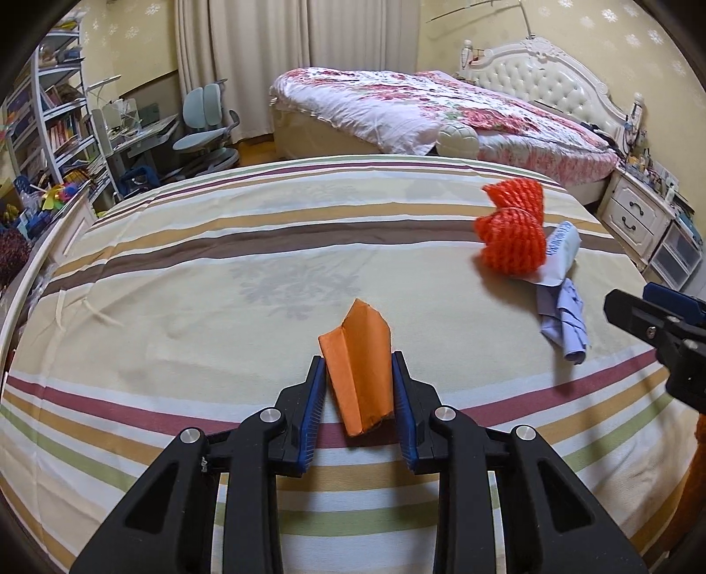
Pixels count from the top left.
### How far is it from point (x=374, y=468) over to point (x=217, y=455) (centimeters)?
6.5 cm

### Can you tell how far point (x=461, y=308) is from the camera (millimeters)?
153 mm

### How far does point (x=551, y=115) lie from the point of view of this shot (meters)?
1.061 m

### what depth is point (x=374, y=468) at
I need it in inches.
3.8 in

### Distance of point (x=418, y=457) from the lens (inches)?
2.5 in

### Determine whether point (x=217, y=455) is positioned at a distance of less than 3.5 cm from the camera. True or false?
false

